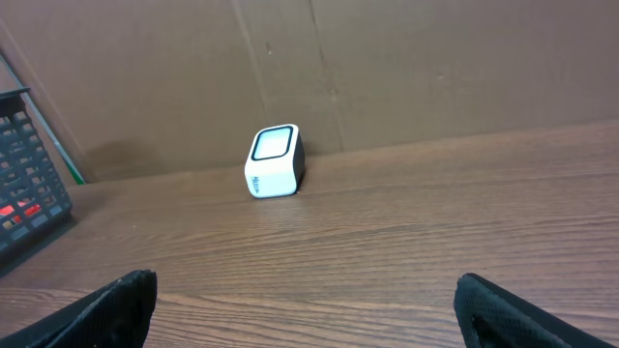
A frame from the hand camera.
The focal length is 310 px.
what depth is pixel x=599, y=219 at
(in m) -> 0.322 m
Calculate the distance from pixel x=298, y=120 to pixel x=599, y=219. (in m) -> 0.482 m
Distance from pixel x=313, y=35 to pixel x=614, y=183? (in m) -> 0.474 m
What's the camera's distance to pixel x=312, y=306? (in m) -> 0.317 m
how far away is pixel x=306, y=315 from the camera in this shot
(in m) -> 0.311 m
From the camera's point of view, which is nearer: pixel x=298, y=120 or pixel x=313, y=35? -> pixel x=313, y=35
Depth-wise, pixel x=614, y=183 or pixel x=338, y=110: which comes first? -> pixel x=614, y=183
